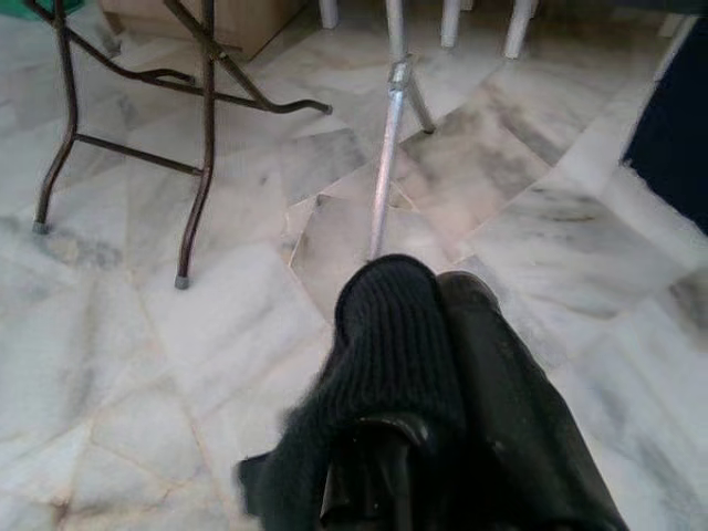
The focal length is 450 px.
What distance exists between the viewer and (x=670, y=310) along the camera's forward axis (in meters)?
0.805

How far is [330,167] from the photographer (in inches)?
41.67

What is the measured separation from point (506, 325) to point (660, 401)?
32.05 inches

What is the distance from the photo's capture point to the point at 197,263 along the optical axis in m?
0.920

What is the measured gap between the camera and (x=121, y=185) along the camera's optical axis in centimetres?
107.3

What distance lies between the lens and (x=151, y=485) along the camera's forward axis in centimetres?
68.8

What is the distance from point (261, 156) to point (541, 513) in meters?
1.096

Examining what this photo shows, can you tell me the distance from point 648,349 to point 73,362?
1.023 metres

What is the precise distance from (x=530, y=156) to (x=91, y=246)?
3.299 ft

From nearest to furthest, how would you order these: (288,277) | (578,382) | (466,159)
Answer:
(578,382)
(288,277)
(466,159)

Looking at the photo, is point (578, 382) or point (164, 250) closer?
point (578, 382)

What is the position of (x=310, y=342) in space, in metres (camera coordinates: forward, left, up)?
(0.805, 0.076, -0.150)

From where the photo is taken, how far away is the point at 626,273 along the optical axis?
85.1 centimetres

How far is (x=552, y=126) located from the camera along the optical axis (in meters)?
1.096

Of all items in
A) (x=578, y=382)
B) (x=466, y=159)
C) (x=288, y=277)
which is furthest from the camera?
(x=466, y=159)

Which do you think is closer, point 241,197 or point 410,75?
point 410,75

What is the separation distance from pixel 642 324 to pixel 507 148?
0.488 metres

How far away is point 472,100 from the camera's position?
1.177 metres

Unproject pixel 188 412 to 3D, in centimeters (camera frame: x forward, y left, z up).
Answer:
(74.9, 27.5, -25.7)

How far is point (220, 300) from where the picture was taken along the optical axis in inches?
34.18

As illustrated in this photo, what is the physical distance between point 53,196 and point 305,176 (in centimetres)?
60.7

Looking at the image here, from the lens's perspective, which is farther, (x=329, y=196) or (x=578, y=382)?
(x=329, y=196)

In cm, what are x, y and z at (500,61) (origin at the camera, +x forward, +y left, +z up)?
(127.3, -42.3, 56.3)
